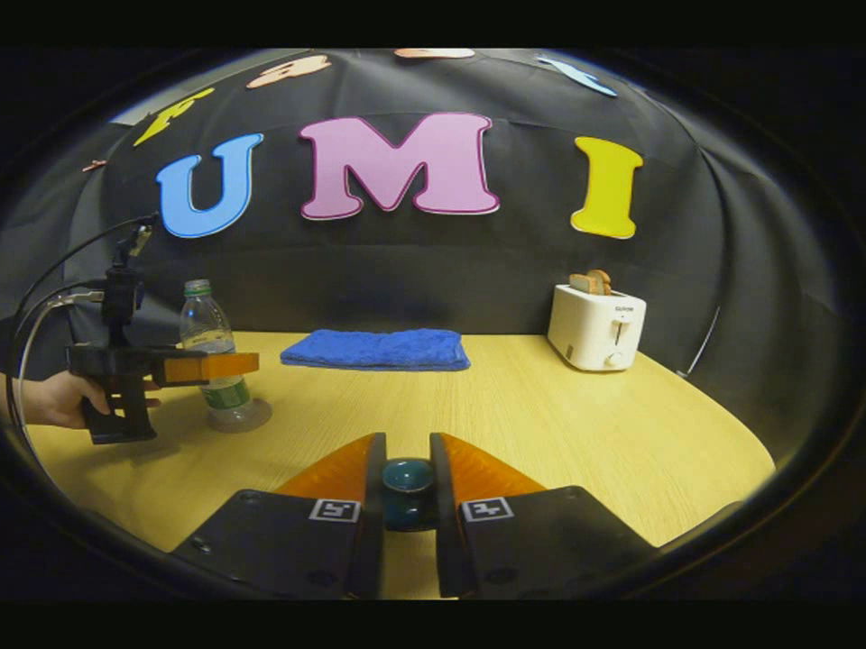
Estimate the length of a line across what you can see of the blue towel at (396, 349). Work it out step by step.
Physical size ≈ 37.3 cm
Edges: (285, 349), (463, 349)
Apparent size = 463 − 285 = 178 px
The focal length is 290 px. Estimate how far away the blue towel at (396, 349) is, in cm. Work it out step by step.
Distance from the camera = focal length × physical size ÷ apparent size = 290 × 37.3 ÷ 178 = 60.8 cm
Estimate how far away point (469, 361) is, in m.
0.548
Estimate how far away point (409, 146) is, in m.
0.472
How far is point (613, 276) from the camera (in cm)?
53.7
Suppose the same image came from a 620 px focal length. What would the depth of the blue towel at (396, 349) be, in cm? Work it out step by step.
Distance from the camera = focal length × physical size ÷ apparent size = 620 × 37.3 ÷ 178 = 129.9 cm
